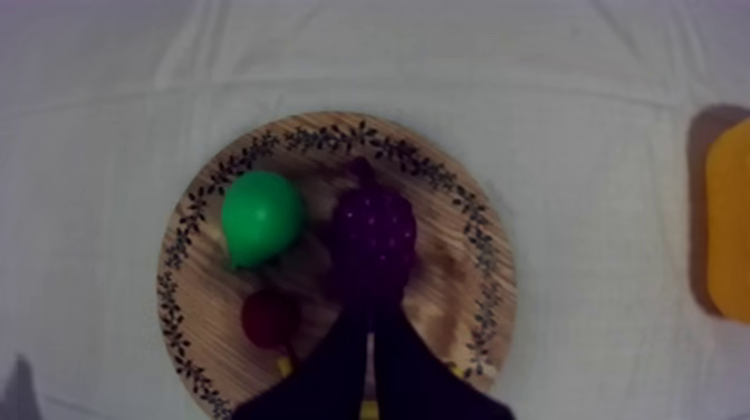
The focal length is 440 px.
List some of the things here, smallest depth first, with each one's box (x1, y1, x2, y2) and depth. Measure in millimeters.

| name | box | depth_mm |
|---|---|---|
| green toy fruit | [221, 171, 304, 269] | 300 |
| yellow object | [705, 120, 750, 323] | 305 |
| red toy cherry | [241, 288, 301, 349] | 310 |
| round wooden plate | [157, 112, 517, 419] | 341 |

